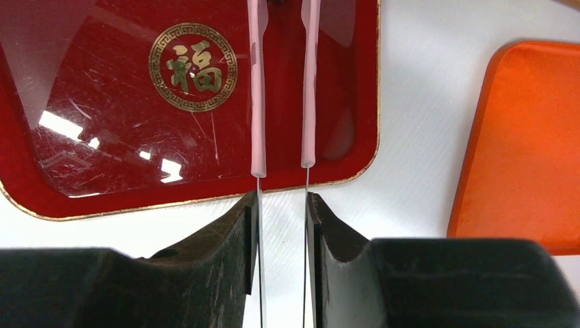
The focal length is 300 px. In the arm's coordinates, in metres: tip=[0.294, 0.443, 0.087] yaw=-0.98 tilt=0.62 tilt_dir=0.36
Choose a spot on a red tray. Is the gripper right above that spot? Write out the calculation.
Red tray: pixel (126, 70)
Where the gripper would land: (272, 162)
Gap right in the picture ≈ -0.091 m
Gap up in the picture ≈ 0.066 m
Picture right, in the arm's axes = (cos(yaw), sin(yaw)) = (cos(-0.98), sin(-0.98)) = (0.557, -0.830)
Picture up, in the arm's axes = (-sin(yaw), cos(yaw)) = (0.830, 0.557)
Move = gap right × picture right + gap up × picture up = -0.091 × (0.557, -0.830) + 0.066 × (0.830, 0.557) = (0.004, 0.112) m
Goal = tip + move = (0.294, 0.443) + (0.004, 0.112) = (0.298, 0.555) m
Distance to move = √(0.004² + 0.112²) = 0.112 m
Lined up (within 0.02 m)? 0.112 ≥ 0.02, so no
